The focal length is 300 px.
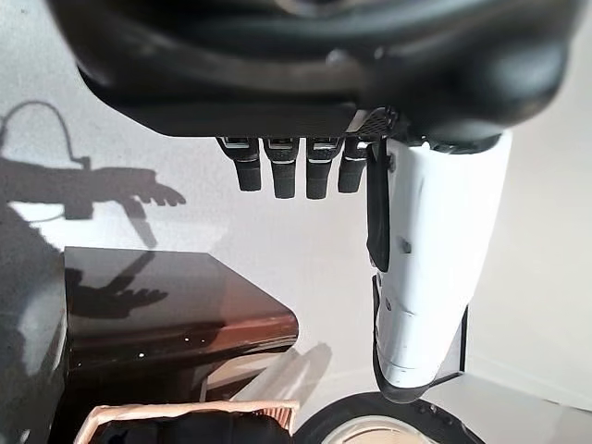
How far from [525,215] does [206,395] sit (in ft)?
5.051

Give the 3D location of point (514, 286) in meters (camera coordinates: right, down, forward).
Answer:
(1.028, 0.317, 1.438)

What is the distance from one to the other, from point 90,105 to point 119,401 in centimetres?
55.8

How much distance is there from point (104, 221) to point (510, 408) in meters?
1.765

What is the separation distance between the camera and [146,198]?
68.1cm

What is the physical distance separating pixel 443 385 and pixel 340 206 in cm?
118.5

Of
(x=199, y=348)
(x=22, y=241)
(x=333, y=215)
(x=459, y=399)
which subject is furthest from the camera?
(x=459, y=399)

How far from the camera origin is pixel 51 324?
59.1 centimetres

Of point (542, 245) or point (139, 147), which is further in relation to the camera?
point (542, 245)

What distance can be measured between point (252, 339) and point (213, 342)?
0.062 meters

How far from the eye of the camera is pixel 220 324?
0.408 meters

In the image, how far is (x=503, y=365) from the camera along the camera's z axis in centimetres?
151.6

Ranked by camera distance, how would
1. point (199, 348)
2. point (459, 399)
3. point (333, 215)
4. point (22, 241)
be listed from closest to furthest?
point (199, 348) → point (22, 241) → point (333, 215) → point (459, 399)

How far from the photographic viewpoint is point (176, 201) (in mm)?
720

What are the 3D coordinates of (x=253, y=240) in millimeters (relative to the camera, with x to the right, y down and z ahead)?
(-132, 58, 858)

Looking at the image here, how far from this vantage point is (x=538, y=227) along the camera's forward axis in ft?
4.398

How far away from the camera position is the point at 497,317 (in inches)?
59.64

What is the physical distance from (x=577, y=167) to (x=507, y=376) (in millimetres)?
1044

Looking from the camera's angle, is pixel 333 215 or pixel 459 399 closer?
pixel 333 215

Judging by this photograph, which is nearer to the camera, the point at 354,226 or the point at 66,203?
the point at 66,203

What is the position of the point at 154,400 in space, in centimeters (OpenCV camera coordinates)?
(-16.0, 19.9, 33.7)

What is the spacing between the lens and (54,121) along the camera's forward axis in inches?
22.51

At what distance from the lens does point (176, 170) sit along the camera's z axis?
2.345 ft
